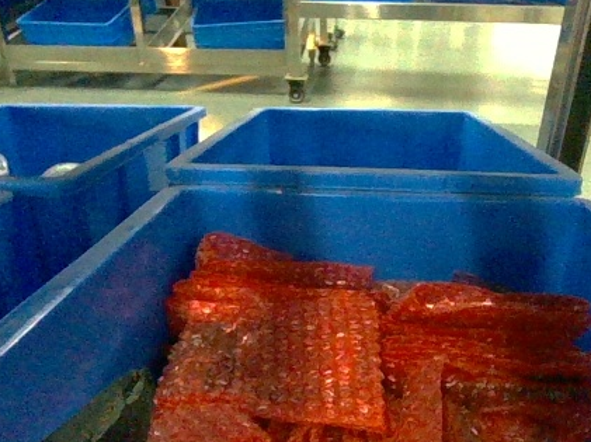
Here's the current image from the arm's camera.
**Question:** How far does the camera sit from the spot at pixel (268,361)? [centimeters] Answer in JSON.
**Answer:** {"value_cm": 35.0}

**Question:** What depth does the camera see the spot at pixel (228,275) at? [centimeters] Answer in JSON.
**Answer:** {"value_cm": 43.3}

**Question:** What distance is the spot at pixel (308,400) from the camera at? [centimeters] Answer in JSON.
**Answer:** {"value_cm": 31.1}

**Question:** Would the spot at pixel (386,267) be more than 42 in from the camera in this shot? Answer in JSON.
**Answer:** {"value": false}

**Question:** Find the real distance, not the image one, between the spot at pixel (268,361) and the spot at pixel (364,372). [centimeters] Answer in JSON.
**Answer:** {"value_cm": 6.1}

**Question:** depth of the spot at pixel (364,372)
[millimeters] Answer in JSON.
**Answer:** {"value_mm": 330}

